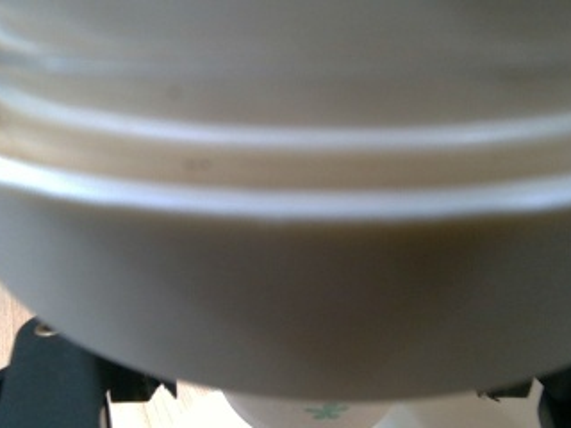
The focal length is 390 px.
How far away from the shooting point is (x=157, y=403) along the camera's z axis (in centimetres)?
19.6

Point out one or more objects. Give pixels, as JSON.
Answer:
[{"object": "bottom cup", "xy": [323, 411]}, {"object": "cream collar", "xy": [270, 295]}]

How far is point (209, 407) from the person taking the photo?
19.2 cm

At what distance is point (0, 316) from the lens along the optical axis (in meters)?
0.24

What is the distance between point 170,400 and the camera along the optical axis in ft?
0.65

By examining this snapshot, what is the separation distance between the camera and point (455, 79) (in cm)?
16.2
